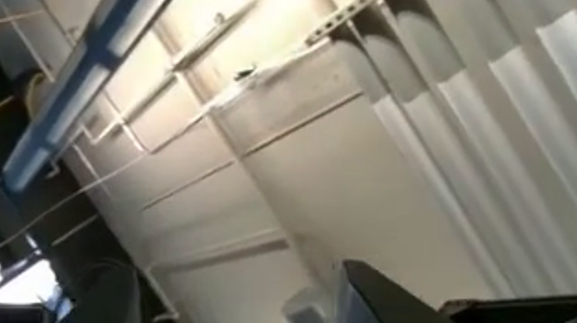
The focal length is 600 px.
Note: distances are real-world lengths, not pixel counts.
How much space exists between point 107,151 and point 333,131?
2.139 m

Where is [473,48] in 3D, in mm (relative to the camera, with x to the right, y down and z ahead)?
(461, -287, 1658)

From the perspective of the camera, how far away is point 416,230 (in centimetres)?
270.2

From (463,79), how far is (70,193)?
364.7 centimetres

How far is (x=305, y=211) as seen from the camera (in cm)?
316.8

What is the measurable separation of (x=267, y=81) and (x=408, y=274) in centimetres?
111.3

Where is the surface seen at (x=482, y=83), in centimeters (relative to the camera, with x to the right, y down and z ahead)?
(49.8, -20.2, 170.0)

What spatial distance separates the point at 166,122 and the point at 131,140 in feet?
1.628

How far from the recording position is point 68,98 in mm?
2658

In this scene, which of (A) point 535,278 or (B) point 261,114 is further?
(B) point 261,114

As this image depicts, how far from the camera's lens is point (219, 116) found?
3252mm

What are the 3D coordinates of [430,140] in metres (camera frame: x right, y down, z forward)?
(0.412, -0.060, 1.890)

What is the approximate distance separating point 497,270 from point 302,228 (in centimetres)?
142.1

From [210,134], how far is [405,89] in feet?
5.669

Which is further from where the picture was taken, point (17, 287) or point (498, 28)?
point (17, 287)

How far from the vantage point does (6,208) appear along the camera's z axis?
13.771 feet

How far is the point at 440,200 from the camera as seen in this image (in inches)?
77.25

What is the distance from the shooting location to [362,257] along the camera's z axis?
3036 millimetres

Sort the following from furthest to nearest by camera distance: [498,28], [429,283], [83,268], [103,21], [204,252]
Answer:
[83,268] > [204,252] > [429,283] > [103,21] > [498,28]

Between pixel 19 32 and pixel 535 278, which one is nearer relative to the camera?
pixel 535 278

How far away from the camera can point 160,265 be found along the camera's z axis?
465.1cm

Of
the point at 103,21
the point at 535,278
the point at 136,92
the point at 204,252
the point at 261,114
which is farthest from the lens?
the point at 204,252

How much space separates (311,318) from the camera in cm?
314.6
